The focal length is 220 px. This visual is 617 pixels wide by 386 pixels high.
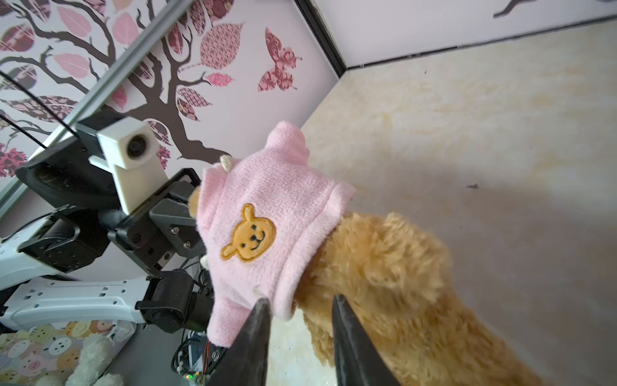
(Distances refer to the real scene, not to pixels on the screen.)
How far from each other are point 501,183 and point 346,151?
0.285 m

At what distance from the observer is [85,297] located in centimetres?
38.1

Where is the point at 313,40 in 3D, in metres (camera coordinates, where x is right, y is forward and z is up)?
(0.048, 0.752, 0.463)

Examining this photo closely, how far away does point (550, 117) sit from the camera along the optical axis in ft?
0.925

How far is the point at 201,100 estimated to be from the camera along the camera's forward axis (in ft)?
2.100

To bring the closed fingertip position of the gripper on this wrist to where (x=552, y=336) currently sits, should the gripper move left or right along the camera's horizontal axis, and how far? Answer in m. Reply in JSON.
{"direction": "right", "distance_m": 0.221}

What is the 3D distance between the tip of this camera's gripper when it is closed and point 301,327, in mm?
291

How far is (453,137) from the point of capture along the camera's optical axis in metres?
0.355

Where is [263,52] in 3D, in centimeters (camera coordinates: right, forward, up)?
(-11.4, 68.5, 38.6)

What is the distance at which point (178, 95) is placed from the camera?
1.998 ft

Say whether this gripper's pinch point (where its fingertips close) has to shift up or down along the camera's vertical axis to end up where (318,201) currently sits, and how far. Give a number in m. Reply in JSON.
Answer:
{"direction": "up", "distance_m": 0.040}

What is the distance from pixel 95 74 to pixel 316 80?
624mm

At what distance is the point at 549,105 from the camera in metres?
0.291

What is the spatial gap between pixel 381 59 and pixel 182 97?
607mm

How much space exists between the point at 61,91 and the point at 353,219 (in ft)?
2.368

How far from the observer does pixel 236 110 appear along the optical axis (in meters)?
0.694

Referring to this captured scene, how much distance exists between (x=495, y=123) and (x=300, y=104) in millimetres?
579

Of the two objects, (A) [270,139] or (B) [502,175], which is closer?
(A) [270,139]

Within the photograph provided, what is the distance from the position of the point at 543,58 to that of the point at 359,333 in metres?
0.500

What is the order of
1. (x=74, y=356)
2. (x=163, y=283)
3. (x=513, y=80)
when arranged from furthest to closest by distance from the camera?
1. (x=74, y=356)
2. (x=163, y=283)
3. (x=513, y=80)

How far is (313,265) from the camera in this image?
130 millimetres

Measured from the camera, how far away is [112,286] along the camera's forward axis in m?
0.395

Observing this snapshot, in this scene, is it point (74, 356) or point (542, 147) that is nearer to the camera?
point (542, 147)

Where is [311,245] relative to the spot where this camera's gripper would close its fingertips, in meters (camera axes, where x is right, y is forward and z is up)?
(0.008, 0.033, 0.016)

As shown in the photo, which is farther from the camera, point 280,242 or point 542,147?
point 542,147

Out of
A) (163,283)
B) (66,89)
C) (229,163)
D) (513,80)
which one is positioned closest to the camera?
(229,163)

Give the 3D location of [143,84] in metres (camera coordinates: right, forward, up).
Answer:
(-0.407, 0.566, 0.243)
